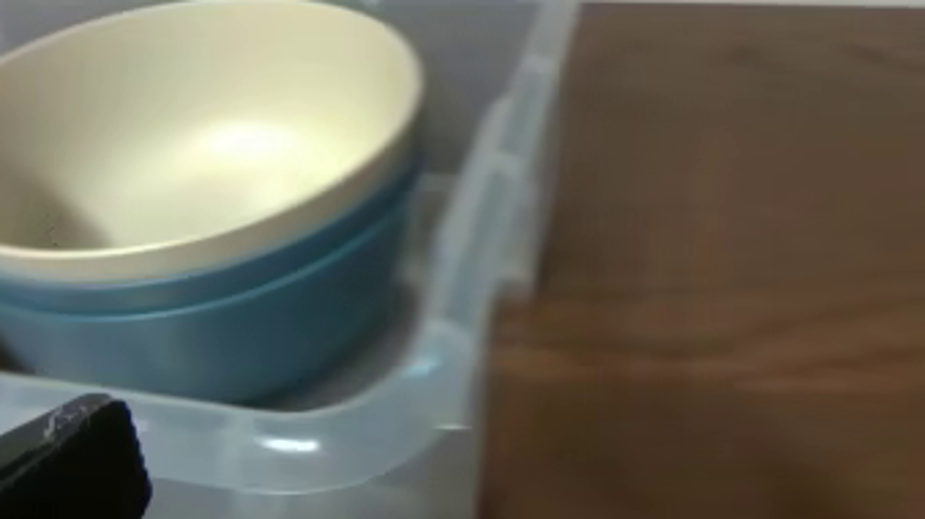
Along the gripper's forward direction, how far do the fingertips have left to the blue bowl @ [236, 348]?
About 14.5 cm

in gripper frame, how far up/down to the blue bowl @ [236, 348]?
Down 9.2 cm

